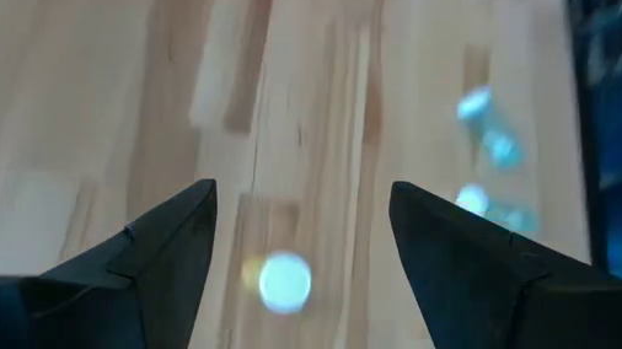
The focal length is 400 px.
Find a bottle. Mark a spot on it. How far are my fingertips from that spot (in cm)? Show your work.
Where the fingertips would meet: pixel (312, 200), depth ≈ 11.0 cm
Bottle: pixel (478, 114), depth ≈ 34.9 cm
Forward = object depth - fingertip depth = 34.9 - 11.0 = 23.9 cm
Right of the fingertips ≈ 16.9 cm
Down from the fingertips ≈ -3.3 cm
Straight-line distance = √(forward² + right² + down²) = √(23.9² + 16.9² + (-3.3)²) = 29.5 cm
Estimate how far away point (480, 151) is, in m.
0.357
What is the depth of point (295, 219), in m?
0.295
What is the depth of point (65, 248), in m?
0.247
